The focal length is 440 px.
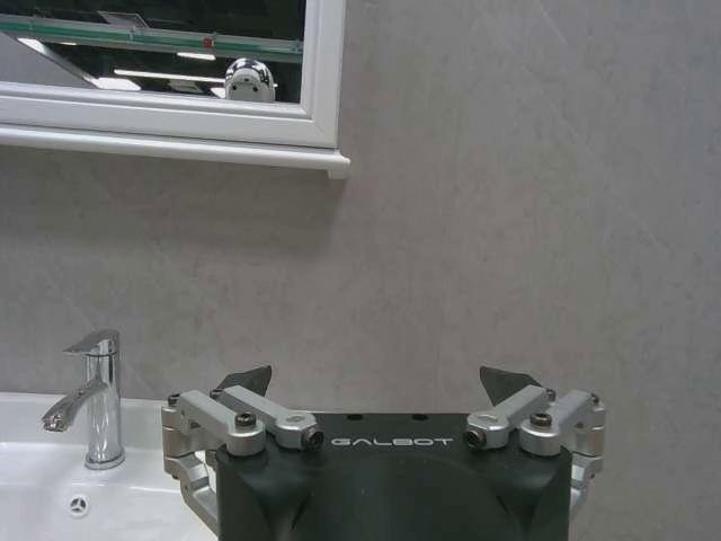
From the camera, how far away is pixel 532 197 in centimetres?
67.0

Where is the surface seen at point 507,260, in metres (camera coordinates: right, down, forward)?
(0.238, -0.020, 0.680)

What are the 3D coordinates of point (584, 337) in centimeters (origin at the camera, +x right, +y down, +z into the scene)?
(36.5, 10.1, 69.1)

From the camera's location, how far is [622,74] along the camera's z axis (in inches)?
25.71

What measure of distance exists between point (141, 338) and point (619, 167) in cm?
77.7

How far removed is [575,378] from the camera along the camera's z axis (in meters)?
0.698

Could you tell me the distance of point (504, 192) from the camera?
0.669 metres

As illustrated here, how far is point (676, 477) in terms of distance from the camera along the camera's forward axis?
71.3 cm

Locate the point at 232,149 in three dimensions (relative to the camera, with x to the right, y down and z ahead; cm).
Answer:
(-15.0, -15.4, 54.6)

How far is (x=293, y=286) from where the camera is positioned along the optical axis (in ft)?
2.213

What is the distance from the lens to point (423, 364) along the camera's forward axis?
0.695m

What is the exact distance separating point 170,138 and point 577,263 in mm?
611

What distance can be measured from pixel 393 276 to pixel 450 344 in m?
0.140

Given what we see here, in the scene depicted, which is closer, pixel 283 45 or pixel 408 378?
pixel 283 45

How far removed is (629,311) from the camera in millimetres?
687

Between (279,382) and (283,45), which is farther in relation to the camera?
(279,382)

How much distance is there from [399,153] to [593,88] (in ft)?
1.009

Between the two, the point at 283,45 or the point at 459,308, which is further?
the point at 459,308

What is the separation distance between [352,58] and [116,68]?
1.047 ft

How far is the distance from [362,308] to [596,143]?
1.429 feet

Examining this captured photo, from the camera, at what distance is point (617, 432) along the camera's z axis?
0.706 m
